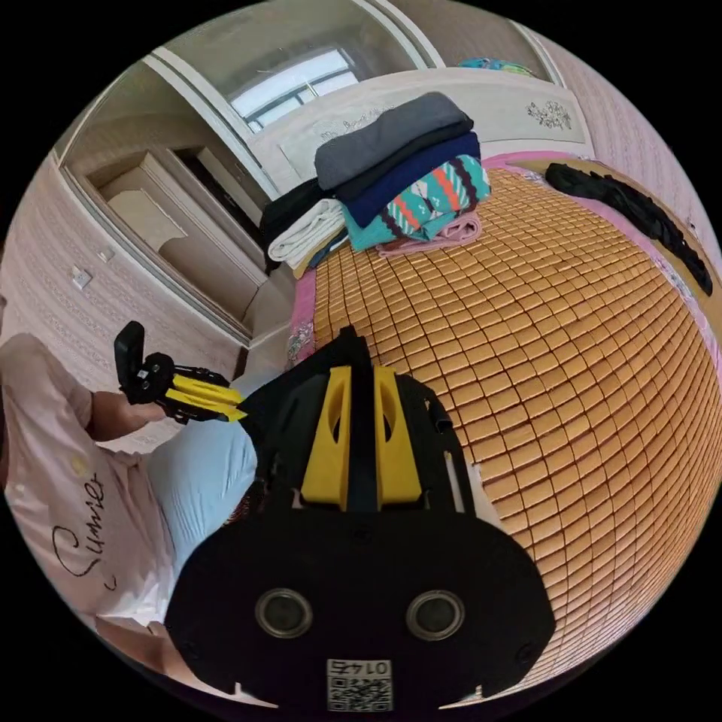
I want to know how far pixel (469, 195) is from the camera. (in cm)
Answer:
39.7 centimeters.
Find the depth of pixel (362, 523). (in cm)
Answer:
4.6 centimeters.
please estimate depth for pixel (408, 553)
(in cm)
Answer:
3.9 centimeters.
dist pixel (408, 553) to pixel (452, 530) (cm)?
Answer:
1.3 centimeters.
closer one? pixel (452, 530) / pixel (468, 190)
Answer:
Pixel (452, 530).
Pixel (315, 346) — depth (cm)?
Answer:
52.0 centimeters.
